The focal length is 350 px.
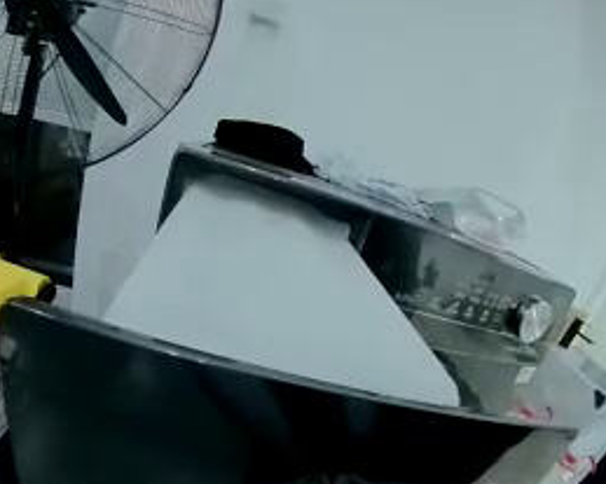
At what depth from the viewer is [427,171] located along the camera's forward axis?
1.170 m

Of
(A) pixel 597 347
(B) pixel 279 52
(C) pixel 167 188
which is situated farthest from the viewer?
(A) pixel 597 347

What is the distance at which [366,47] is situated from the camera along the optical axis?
1.029 m

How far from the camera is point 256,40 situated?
0.978 meters

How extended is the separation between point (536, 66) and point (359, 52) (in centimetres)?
70.2

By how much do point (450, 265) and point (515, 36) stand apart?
46.78 inches

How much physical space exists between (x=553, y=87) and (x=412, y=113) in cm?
63.3

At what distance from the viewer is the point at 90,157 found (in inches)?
33.47

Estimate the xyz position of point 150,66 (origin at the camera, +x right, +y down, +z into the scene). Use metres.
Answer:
(-0.342, -0.403, 0.751)

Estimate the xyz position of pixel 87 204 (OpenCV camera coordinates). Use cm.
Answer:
(-65.6, -12.9, 100.9)

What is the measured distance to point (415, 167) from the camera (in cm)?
115.9

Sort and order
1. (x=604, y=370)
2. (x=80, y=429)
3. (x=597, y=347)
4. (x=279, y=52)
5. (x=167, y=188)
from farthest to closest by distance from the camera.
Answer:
(x=597, y=347) → (x=604, y=370) → (x=279, y=52) → (x=167, y=188) → (x=80, y=429)

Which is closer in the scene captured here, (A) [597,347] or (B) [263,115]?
(B) [263,115]

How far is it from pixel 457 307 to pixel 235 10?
99.8 cm

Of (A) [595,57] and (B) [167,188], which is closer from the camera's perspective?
(B) [167,188]

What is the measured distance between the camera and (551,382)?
126.4cm

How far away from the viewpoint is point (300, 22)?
981mm

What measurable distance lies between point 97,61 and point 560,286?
1.006 meters

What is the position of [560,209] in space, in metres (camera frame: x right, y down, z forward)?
(1.107, -0.175, 1.323)

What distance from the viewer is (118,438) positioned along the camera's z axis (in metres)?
0.098

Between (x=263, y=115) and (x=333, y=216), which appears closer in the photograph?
(x=333, y=216)

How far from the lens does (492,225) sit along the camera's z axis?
1.868 feet

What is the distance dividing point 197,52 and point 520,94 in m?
1.098
